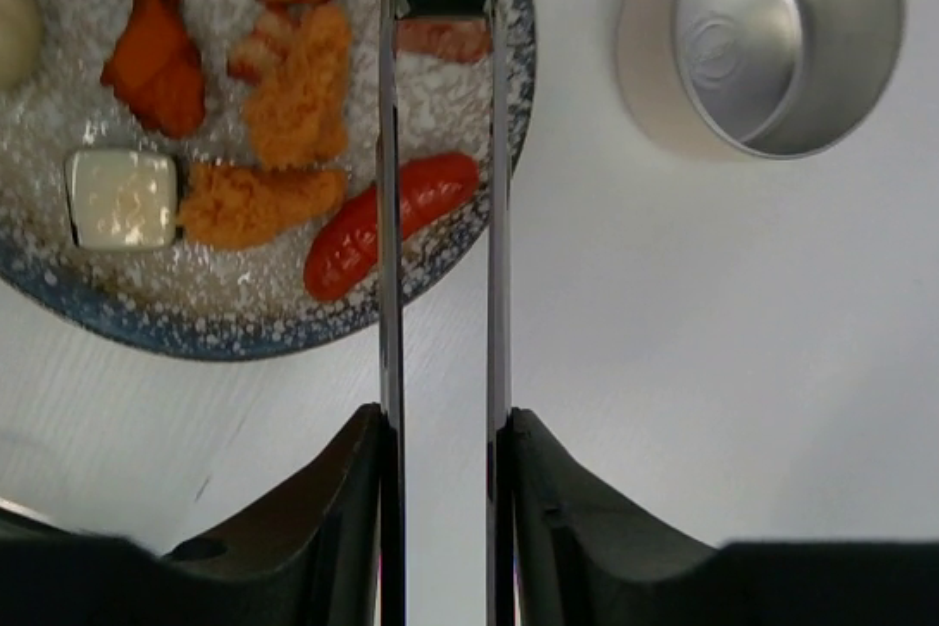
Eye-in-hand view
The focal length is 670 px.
Operator: Need depth of the steel lunch box from the camera. No need to be exact. Say it as you would aloud.
Robot: Three hundred fifty-four millimetres
Operator: Need depth of the white cube from the camera. No need to be exact. Say it as you would aloud.
Robot: Two hundred seventy-three millimetres
Operator: Need depth of the speckled plate from the camera. No need to be exact. Say it as you would aloud.
Robot: Two hundred ninety-eight millimetres
Operator: Need depth of the red sausage from the camera. No need to be exact. Say it as you would aloud.
Robot: Two hundred ninety-four millimetres
